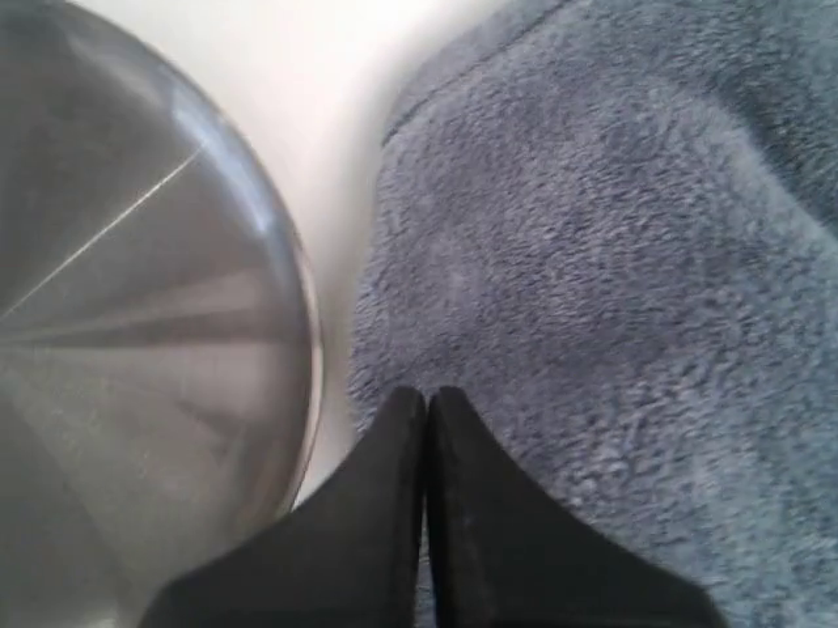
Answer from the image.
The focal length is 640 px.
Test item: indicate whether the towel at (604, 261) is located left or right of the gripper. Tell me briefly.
Going by the photo, right.
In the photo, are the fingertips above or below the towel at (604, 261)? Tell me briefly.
In the photo, the fingertips are below the towel at (604, 261).
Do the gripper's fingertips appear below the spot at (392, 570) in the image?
No.
